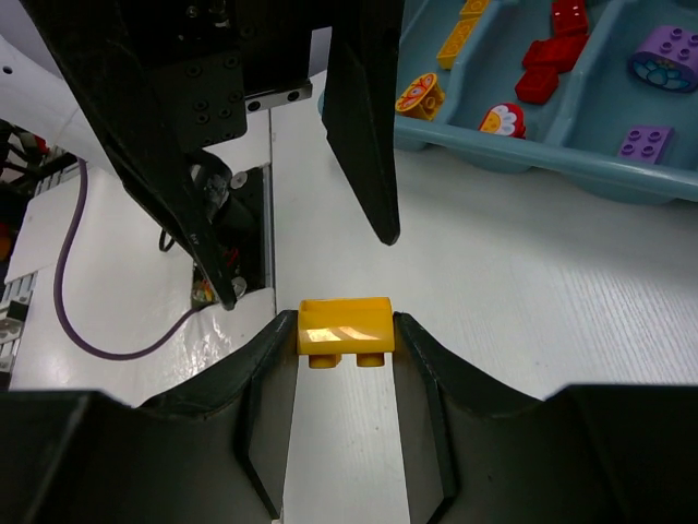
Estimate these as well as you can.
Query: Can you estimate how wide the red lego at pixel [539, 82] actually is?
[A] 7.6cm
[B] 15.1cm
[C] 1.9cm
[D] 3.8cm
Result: D
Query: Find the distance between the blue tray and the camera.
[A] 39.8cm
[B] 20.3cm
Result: A
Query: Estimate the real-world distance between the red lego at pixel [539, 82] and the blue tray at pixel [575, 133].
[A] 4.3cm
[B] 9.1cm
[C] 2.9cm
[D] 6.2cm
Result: B
